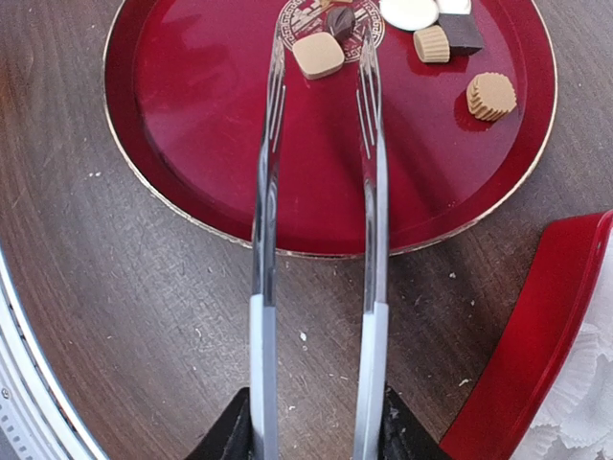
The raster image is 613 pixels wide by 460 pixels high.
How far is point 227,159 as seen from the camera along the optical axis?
17.8 cm

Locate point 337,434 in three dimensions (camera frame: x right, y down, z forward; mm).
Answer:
(16, 123, 166)

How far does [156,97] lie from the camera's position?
0.18m

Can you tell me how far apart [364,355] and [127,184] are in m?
0.18

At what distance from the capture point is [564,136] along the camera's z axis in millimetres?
175

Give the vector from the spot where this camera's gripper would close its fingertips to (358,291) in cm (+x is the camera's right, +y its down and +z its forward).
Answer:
(2.4, -2.0, 8.1)

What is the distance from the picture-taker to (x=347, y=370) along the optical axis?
0.17m

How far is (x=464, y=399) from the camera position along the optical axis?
165 millimetres

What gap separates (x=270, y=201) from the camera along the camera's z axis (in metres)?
0.09

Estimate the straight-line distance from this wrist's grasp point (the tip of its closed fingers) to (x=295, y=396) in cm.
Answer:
8.8

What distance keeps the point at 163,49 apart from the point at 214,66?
46 millimetres

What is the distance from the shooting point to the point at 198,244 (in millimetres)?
178

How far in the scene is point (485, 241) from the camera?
0.17 metres

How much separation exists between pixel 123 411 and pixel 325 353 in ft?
0.48

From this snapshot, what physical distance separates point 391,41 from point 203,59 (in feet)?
0.40

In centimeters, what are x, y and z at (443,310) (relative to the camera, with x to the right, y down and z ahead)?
(7.5, 4.7, 17.0)

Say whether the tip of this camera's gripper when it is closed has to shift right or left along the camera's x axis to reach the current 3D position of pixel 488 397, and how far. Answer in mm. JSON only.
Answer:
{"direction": "right", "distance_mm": 97}

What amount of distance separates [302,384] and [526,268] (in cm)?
15.2

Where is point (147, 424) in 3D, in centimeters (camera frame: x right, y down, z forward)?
(-10.9, 13.1, 17.0)

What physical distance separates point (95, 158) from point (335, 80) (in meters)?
0.17

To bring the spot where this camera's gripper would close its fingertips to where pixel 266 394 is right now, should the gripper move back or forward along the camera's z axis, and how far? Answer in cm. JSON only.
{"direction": "back", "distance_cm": 2.0}

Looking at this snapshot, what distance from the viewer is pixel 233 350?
0.567 ft
